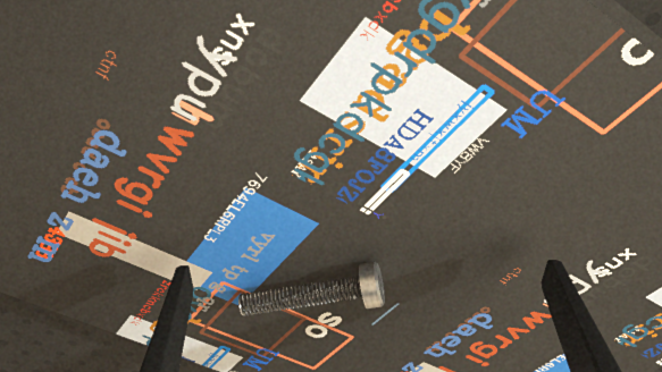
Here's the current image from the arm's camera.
- depth at the spot at pixel column 287, row 57: 12.4 cm
- sensor-to-spot at pixel column 496, row 334 distance: 18.3 cm
- the spot at pixel column 114, row 125 observed depth: 13.5 cm
